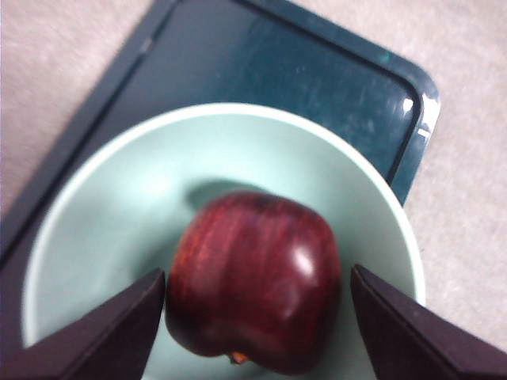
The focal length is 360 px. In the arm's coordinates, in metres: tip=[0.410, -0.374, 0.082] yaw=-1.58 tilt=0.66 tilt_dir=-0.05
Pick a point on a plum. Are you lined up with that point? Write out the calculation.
Plum: pixel (255, 281)
Where the gripper would land if it went straight down: (262, 276)
Gap right in the picture ≈ -0.003 m
Gap up in the picture ≈ -0.002 m
Picture right, in the arm's axes = (cos(yaw), sin(yaw)) = (cos(-1.58), sin(-1.58)) = (-0.009, -1.000)
Picture up, in the arm's axes = (-sin(yaw), cos(yaw)) = (1.000, -0.009)
Move = gap right × picture right + gap up × picture up = -0.003 × (-0.009, -1.000) + (-0.002) × (1.000, -0.009) = (-0.002, 0.003) m
Goal = tip + move = (0.410, -0.374) + (-0.002, 0.003) = (0.408, -0.371) m
Length of the move = √((-0.002)² + 0.003²) = 0.004 m
Lined up (within 0.02 m)? 0.004 < 0.02, so yes
